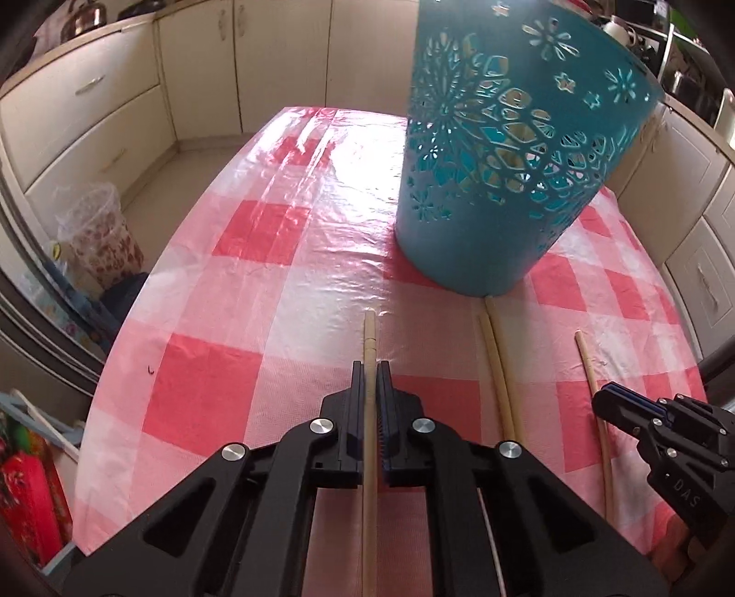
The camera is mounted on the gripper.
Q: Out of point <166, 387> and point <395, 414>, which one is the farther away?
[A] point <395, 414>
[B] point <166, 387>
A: [B] point <166, 387>
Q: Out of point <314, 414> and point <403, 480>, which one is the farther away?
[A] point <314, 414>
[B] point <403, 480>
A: [A] point <314, 414>
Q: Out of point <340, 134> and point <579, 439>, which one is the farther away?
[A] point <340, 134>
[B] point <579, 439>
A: [A] point <340, 134>
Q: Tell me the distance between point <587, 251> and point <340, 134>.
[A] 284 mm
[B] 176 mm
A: [A] 284 mm
